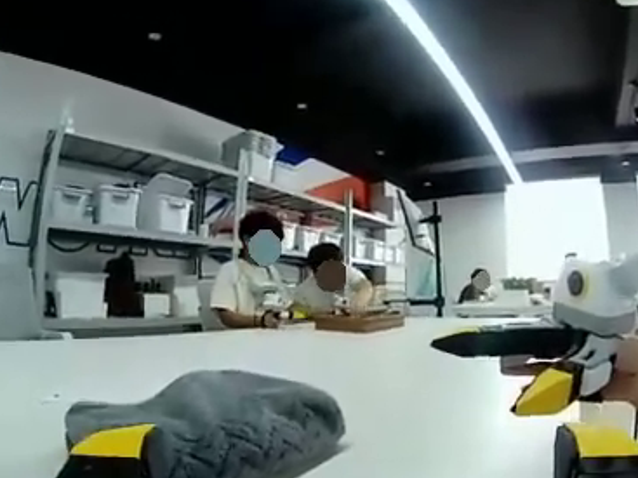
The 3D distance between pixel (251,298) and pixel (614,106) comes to 4.3 m.
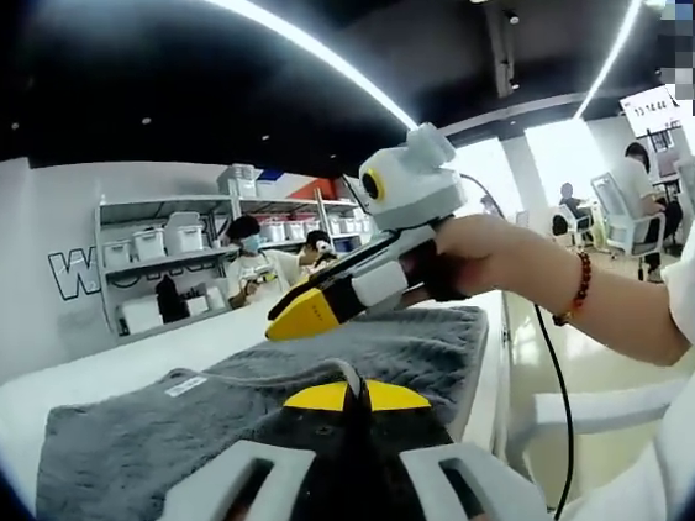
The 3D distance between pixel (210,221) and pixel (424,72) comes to 3.3 m.
